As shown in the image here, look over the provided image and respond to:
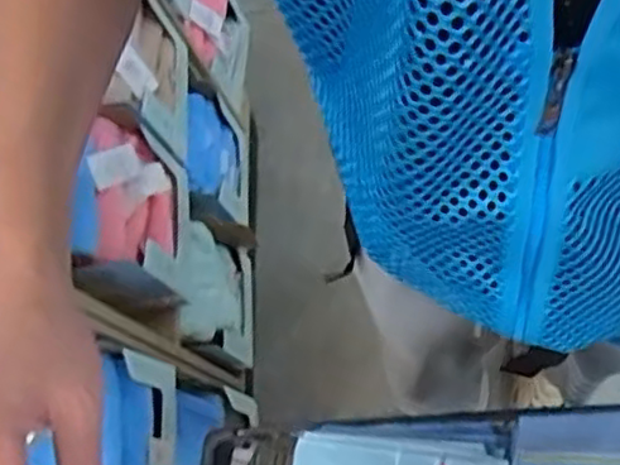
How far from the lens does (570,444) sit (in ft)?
2.105

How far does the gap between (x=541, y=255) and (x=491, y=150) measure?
0.074 metres

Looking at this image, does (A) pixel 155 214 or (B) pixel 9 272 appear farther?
(A) pixel 155 214

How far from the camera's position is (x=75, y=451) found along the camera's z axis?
0.412 meters

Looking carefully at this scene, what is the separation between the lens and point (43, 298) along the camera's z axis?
1.396 feet

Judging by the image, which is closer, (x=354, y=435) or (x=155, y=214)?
(x=354, y=435)

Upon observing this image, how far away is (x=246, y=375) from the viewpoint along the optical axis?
57.62 inches

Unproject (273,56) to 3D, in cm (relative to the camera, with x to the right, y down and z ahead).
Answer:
(-6.6, -36.6, 176.7)

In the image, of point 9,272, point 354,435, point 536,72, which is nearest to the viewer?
point 536,72

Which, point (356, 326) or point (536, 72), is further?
point (356, 326)

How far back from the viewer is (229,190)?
1452 mm

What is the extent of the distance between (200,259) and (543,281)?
2.939ft

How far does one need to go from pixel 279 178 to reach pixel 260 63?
243 mm

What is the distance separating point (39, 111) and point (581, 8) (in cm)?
28.3

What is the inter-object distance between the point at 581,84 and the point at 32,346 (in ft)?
0.958

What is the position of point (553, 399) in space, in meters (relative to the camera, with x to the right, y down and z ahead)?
(0.435, 0.297, 1.324)

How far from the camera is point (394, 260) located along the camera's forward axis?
0.456 metres

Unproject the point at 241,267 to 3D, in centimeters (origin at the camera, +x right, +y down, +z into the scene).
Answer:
(-11.6, 6.7, 144.5)

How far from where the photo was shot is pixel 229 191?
1448mm

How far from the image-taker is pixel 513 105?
0.339 m

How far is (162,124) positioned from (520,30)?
2.907 feet

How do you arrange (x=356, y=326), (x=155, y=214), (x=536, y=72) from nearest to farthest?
(x=536, y=72), (x=155, y=214), (x=356, y=326)

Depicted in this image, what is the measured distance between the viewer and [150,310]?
1092 mm
